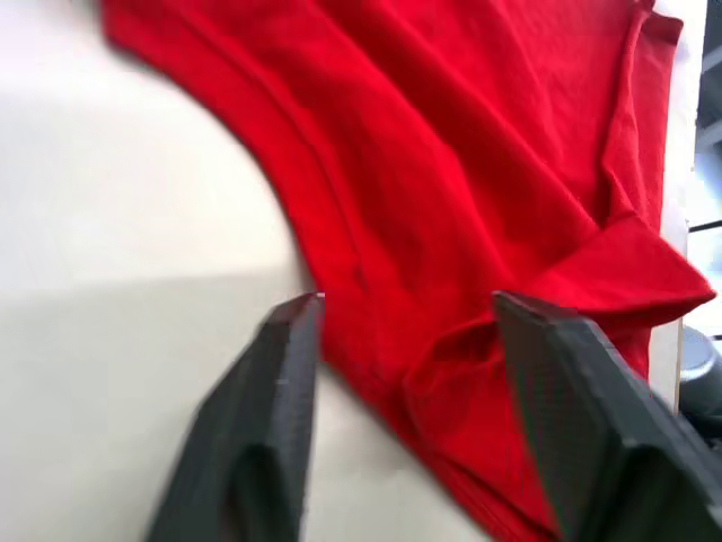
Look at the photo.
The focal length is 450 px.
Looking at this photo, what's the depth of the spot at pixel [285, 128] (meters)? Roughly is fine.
About 0.13 m.
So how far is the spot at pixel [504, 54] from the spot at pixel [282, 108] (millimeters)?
About 109 mm.
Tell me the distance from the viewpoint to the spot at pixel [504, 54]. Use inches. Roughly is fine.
About 7 in.
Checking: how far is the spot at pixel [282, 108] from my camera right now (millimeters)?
About 134 mm.
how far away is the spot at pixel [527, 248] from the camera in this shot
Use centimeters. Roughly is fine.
About 15 cm.
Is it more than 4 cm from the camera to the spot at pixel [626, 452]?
Yes.
